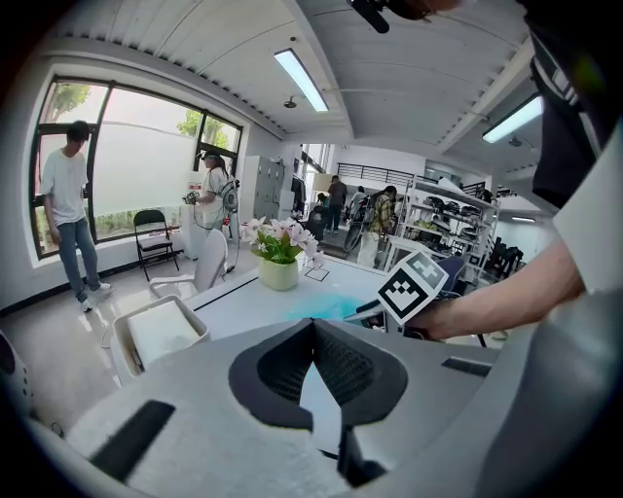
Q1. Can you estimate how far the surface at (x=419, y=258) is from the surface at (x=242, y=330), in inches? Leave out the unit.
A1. 13.3

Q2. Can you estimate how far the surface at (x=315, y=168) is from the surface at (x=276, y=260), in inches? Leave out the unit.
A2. 206.6

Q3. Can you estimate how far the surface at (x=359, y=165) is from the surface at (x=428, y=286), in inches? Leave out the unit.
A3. 224.0

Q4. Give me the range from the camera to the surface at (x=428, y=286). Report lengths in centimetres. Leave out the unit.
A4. 15.0

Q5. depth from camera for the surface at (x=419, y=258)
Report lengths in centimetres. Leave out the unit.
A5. 18.7

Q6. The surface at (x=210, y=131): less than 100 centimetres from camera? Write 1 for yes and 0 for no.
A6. 0

